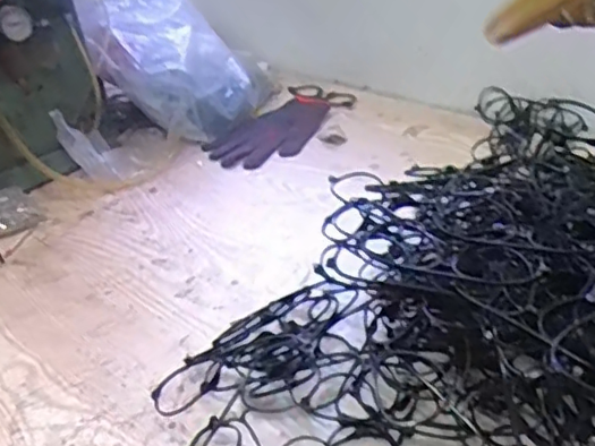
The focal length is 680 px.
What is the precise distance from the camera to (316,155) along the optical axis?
3.438 feet

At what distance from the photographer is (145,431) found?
1.999 feet

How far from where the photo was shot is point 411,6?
1.56 m

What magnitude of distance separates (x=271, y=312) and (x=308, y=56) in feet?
3.48

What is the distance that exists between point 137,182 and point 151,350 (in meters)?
0.38

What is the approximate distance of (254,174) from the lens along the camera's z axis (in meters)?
1.02

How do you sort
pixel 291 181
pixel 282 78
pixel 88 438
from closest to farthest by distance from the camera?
pixel 88 438, pixel 291 181, pixel 282 78

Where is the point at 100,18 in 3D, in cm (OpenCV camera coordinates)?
(-30.2, -31.3, 103.2)

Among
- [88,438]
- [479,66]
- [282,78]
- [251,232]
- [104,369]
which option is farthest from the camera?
[479,66]

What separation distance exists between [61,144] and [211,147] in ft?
0.75

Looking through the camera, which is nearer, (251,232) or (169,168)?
(251,232)

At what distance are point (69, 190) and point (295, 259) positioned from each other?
0.44 meters

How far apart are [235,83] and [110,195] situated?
30.1 cm

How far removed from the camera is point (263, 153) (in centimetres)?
106.5

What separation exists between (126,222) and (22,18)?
29.6 centimetres

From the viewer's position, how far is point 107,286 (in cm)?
80.8

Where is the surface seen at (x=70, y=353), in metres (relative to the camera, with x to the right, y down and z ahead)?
(-0.238, 0.138, 0.709)

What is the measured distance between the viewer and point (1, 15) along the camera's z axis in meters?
0.82

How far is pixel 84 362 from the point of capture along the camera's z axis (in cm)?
70.0

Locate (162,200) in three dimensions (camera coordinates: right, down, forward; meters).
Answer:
(-0.198, -0.033, 0.992)

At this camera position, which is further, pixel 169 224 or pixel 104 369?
pixel 169 224

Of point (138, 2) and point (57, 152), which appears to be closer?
point (57, 152)

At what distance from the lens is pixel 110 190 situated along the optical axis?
39.44 inches
